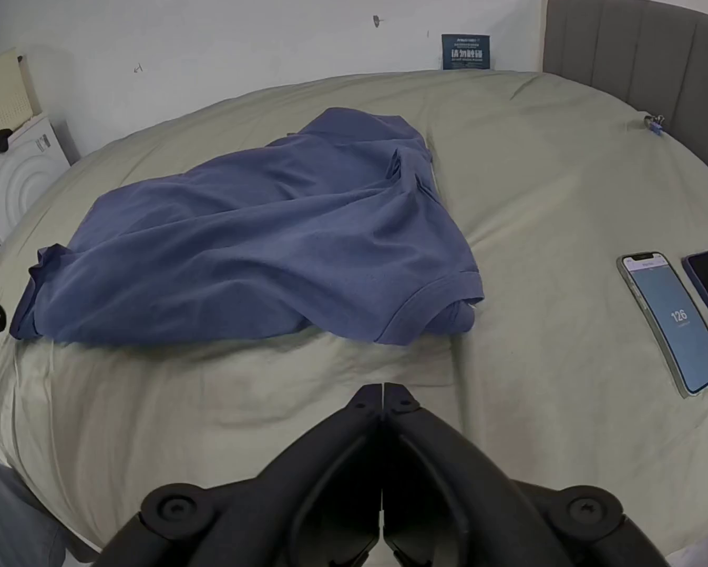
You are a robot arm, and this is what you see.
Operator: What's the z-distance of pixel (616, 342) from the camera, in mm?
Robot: Approximately 163 mm.
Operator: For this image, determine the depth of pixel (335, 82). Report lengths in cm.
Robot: Its depth is about 72.3 cm.
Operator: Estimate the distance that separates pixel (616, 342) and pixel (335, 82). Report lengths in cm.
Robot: Approximately 87.2 cm.
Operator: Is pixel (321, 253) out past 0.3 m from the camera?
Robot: No.
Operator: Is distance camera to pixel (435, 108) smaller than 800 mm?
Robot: Yes.
